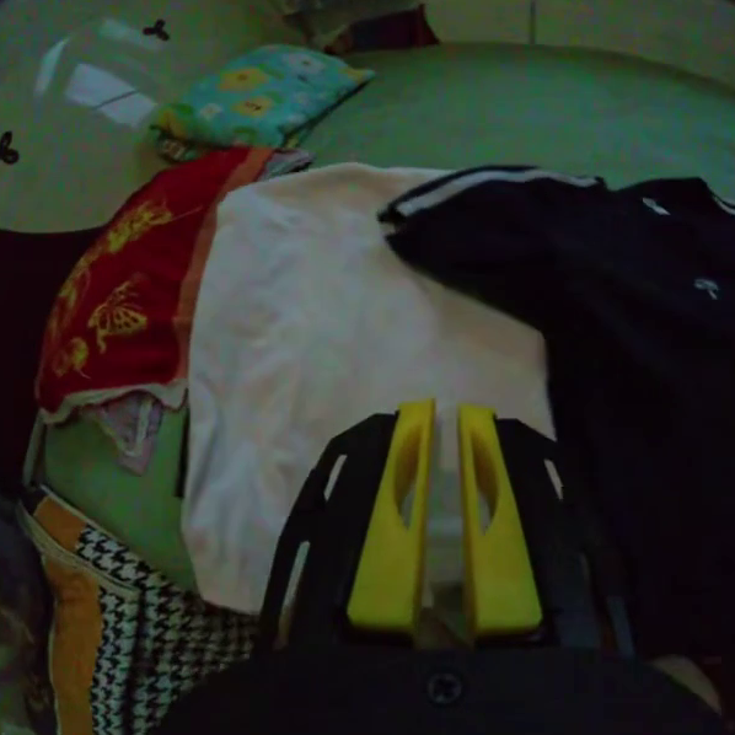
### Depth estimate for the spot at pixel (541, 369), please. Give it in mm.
approx. 290 millimetres

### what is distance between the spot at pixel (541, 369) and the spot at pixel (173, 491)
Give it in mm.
approx. 539 millimetres

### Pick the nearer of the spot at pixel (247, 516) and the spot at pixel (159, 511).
the spot at pixel (247, 516)

